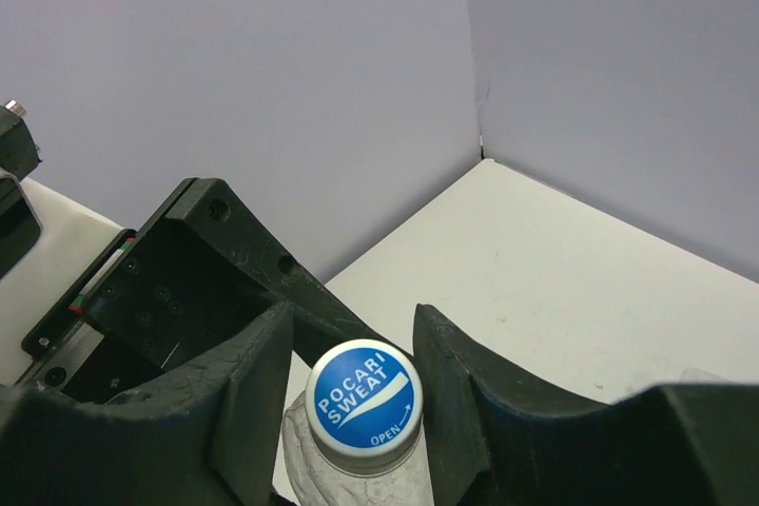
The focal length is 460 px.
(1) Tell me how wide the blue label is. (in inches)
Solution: 1.0 inches
